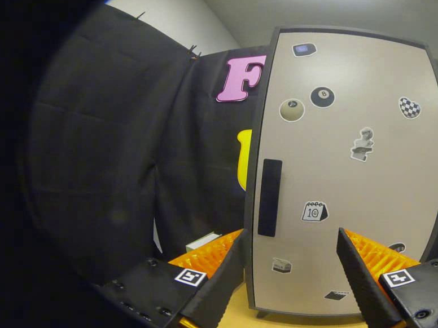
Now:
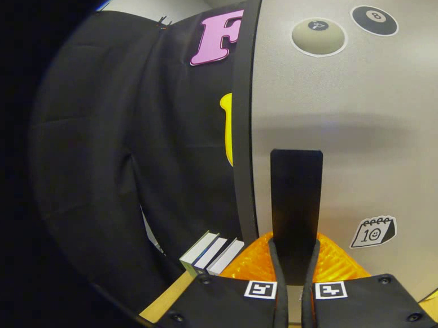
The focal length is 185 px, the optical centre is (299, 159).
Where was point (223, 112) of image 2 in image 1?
[239, 144]
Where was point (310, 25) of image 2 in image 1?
[288, 103]
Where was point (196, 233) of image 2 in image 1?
[196, 235]
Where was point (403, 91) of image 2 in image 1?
[329, 138]
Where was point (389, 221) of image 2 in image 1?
[322, 205]
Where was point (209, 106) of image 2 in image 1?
[228, 138]
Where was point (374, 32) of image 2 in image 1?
[319, 106]
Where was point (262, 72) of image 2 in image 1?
[264, 128]
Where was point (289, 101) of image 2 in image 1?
[275, 142]
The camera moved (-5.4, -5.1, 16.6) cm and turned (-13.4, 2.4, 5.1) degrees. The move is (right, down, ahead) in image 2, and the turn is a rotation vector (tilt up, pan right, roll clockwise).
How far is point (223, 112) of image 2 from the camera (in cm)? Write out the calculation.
In image 1: (239, 144)
Lens distortion: too large to triangulate
Depth by eye: about 59.2 cm
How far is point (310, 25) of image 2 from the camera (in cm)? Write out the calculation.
In image 1: (288, 103)
Lens distortion: too large to triangulate
Depth by eye: about 11.9 cm
